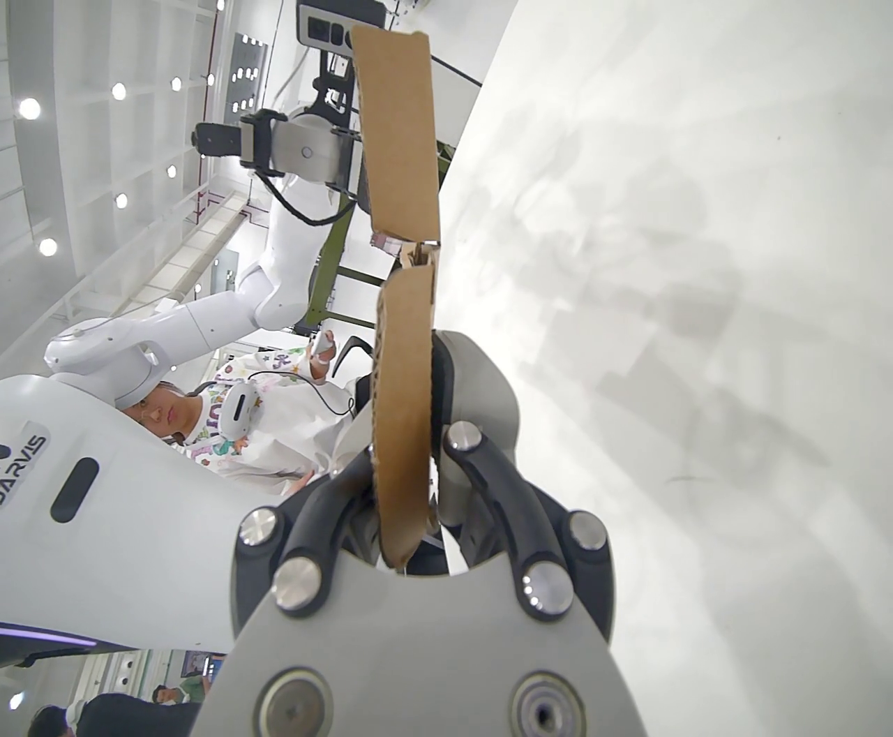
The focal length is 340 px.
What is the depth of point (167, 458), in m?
0.397
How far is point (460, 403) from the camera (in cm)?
9.4
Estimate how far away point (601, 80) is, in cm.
29.4
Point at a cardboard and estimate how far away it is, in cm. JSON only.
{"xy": [392, 62], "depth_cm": 7.7}
